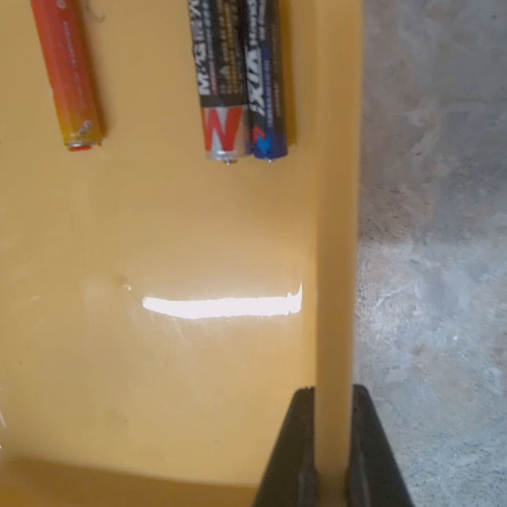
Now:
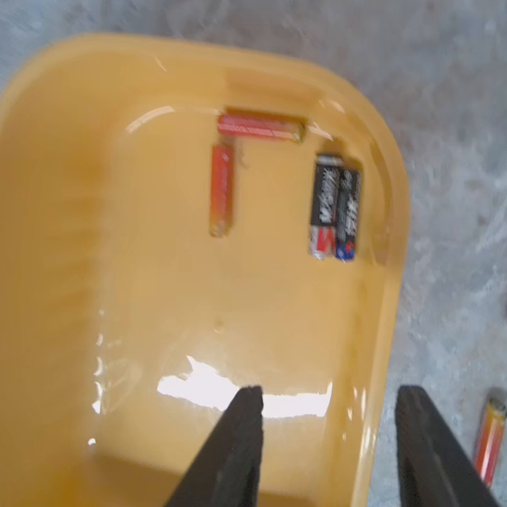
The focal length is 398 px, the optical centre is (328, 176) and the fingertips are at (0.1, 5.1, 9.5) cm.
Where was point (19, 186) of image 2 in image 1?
out of view
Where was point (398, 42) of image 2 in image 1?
out of view
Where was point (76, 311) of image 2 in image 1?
out of view
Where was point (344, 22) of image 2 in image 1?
out of view
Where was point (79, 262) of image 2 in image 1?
out of view
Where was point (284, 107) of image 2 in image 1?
out of view
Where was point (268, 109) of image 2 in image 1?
out of view
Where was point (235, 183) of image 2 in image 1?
[92, 50]
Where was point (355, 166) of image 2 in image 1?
out of view
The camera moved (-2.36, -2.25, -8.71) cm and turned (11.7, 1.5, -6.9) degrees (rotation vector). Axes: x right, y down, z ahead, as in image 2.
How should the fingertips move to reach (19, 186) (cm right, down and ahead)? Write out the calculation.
In image 1: out of view, so can't triangulate
Estimated depth: about 16.7 cm
Right of the camera = (x - centre x) * depth / focal length = (19 - 328) * 16.7 / 398 = -13.0 cm
Down from the camera = (y - centre y) * depth / focal length = (186 - 176) * 16.7 / 398 = 0.4 cm
From the fingertips = (right, down, depth) - fingertips = (-13.0, 0.4, 16.7) - (0.1, 5.1, 9.5) = (-13.1, -4.7, 7.2) cm
Is that point where the fingertips would close? no
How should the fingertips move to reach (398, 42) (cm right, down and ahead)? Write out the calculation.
In image 1: out of view, so can't triangulate
Estimated depth: about 20.2 cm
Right of the camera: about 3.6 cm
Down from the camera: about -6.3 cm
From the fingertips = (right, down, depth) - fingertips = (3.6, -6.3, 20.2) - (0.1, 5.1, 9.5) = (3.5, -11.4, 10.7) cm
Is that point where the fingertips would close? no
